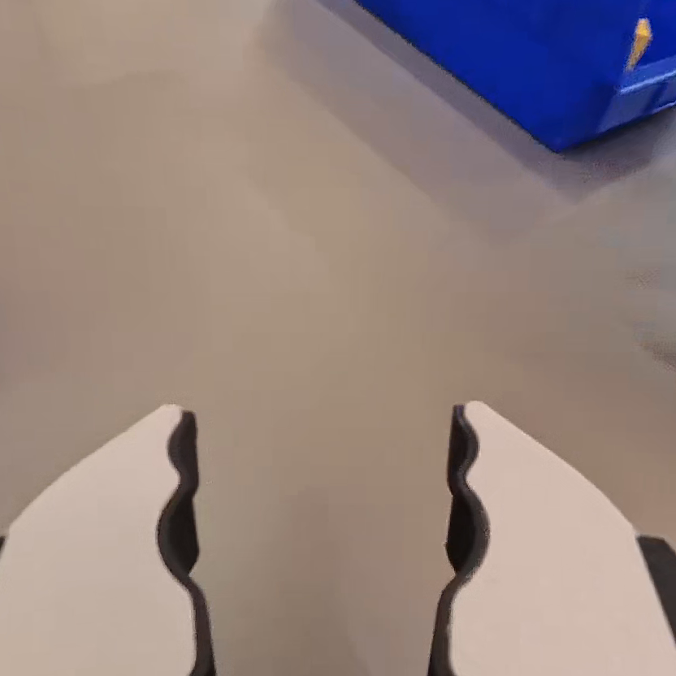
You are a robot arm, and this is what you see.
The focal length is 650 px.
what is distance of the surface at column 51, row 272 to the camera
27.4 centimeters.

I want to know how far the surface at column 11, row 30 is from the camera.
38.8 centimeters.

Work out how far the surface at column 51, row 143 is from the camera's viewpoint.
33.1 centimeters.

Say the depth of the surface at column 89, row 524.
8.9 centimeters.

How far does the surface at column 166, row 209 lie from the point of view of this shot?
31.9 centimeters.

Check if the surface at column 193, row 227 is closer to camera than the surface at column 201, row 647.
Nope.

